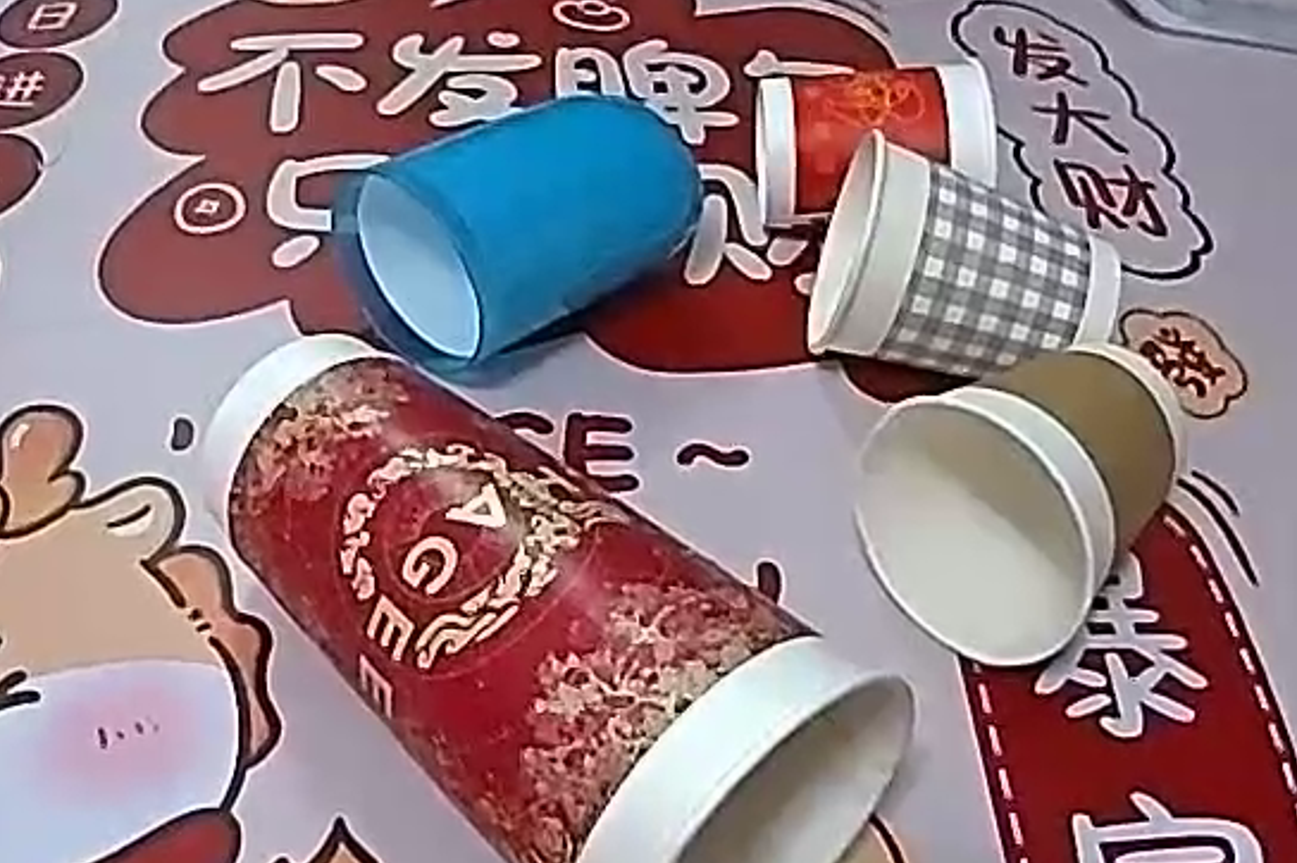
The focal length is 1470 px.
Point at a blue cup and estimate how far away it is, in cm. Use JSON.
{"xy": [520, 239], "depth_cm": 42.0}
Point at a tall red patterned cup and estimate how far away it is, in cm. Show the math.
Position in the image: (544, 668)
Edges: (403, 746), (658, 526)
Size in pixels = √((658 − 403)² + (746 − 526)²) = 337 px
Actual size ≈ 7.1 cm
Distance = focal length × actual size / size in pixels = 1470 × 7.1 / 337 = 31.0 cm
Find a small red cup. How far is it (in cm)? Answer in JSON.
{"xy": [878, 120], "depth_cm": 46.0}
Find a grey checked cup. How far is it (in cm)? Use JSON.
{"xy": [962, 263], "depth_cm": 41.3}
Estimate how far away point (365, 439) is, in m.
0.332
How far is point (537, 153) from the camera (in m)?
0.432
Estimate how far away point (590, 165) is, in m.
0.437
